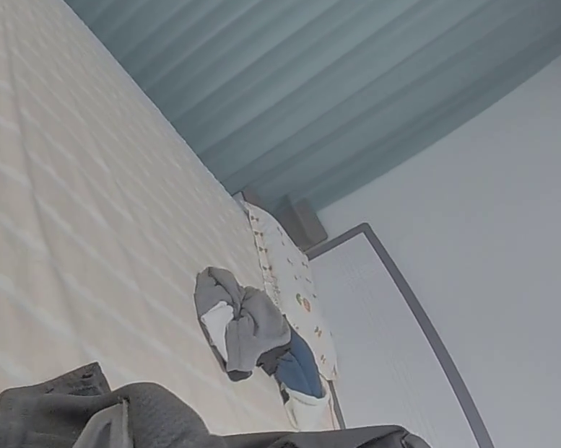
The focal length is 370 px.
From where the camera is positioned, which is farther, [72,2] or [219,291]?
[72,2]

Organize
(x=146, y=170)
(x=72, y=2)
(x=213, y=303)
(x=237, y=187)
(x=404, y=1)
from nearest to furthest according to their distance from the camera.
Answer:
(x=213, y=303), (x=146, y=170), (x=72, y=2), (x=404, y=1), (x=237, y=187)

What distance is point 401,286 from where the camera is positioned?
1599 millimetres

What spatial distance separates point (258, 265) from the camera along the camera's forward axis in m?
1.376

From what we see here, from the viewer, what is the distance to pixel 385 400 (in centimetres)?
129.7

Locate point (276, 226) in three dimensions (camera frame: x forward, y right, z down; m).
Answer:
(1.620, -0.017, 0.009)

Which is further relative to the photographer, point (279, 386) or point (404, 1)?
point (404, 1)

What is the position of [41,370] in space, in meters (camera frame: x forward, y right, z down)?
(0.292, -0.217, 0.146)

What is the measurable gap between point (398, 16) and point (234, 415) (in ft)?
5.795

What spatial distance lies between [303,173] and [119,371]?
5.684 feet

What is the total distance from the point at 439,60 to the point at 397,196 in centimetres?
71.1

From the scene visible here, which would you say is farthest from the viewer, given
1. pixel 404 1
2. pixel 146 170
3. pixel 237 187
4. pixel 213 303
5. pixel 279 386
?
pixel 237 187

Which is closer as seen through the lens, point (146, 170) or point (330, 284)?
point (146, 170)

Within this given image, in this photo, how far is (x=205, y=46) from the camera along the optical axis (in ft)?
4.972

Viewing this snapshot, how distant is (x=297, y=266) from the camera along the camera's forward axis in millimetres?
1585

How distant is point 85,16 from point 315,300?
1507 millimetres

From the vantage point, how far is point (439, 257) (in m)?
1.639

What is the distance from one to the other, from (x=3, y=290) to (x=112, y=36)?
1.445 m

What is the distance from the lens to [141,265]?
590 millimetres

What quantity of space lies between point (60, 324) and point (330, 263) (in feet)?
5.155

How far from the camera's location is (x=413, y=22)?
170.9 cm

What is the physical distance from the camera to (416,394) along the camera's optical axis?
127.0cm

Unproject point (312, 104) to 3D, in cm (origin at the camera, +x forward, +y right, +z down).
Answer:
(181.4, 16.9, -56.5)
